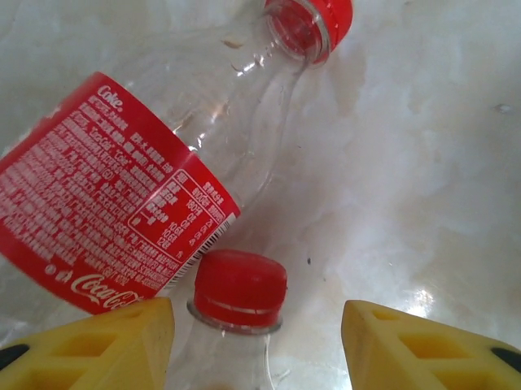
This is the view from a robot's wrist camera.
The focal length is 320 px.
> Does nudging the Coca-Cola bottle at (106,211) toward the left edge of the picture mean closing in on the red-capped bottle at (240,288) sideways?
No
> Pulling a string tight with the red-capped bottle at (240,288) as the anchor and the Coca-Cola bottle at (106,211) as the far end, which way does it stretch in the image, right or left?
Left
